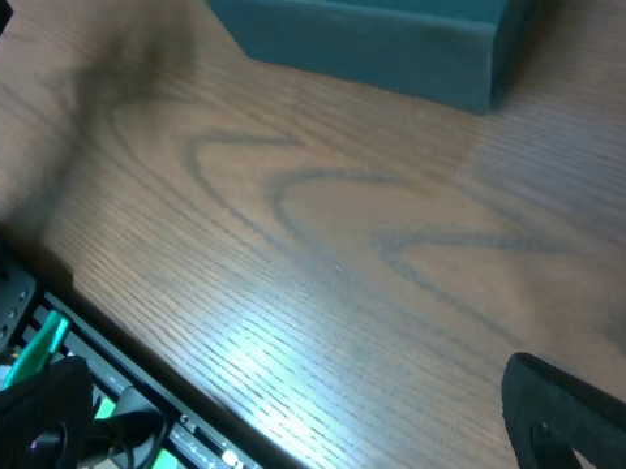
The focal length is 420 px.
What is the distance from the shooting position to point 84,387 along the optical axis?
0.09 m

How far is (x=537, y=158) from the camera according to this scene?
27.4 cm

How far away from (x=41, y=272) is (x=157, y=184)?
0.486 ft

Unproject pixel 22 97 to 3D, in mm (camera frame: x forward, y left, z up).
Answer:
(454, 326, 154)

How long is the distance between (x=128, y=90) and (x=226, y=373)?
285 millimetres

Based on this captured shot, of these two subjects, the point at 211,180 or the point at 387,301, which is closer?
the point at 387,301

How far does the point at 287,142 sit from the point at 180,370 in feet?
0.64

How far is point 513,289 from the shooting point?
0.863ft

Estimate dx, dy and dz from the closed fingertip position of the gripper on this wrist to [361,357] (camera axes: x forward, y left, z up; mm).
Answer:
(187, -37, -47)

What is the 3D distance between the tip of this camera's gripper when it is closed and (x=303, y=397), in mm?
208

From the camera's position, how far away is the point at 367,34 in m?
0.25

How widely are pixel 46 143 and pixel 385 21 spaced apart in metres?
0.37

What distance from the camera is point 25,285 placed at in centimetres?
35.2

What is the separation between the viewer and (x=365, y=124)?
1.038 ft

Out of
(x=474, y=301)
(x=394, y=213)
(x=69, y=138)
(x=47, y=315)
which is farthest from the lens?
(x=69, y=138)

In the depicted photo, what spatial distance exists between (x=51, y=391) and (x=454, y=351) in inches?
9.29

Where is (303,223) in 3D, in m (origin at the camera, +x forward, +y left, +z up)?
(0.315, 0.008, 0.008)

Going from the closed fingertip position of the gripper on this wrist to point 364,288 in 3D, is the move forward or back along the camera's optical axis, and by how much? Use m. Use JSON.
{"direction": "forward", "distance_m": 0.196}

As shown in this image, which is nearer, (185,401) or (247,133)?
(185,401)

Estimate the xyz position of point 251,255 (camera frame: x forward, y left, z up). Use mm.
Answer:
(323, 48, -16)

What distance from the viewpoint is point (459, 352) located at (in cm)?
26.5

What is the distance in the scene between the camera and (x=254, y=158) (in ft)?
1.12

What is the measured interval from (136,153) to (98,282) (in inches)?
4.80

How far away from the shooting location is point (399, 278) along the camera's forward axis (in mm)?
285

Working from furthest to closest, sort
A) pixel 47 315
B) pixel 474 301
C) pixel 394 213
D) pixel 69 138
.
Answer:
pixel 69 138, pixel 47 315, pixel 394 213, pixel 474 301

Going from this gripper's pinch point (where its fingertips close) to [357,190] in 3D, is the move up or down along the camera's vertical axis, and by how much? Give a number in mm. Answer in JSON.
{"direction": "up", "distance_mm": 66}

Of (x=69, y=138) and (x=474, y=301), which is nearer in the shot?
(x=474, y=301)
